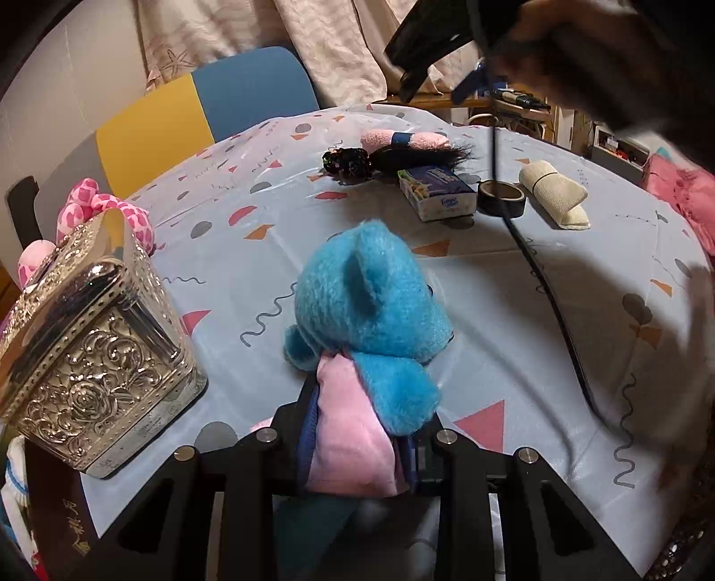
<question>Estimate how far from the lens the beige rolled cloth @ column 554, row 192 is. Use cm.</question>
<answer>About 19.4 cm.</answer>
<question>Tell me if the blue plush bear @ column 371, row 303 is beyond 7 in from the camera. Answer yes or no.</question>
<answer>No</answer>
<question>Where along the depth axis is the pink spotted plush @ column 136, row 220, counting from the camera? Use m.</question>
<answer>Looks like 0.225 m.</answer>
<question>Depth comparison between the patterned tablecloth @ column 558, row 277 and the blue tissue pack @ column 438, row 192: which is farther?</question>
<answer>Probably the blue tissue pack.</answer>
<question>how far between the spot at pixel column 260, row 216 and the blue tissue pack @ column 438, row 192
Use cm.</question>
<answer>That's roughly 18.9 cm.</answer>
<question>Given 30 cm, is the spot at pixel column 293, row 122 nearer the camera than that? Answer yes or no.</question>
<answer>No</answer>
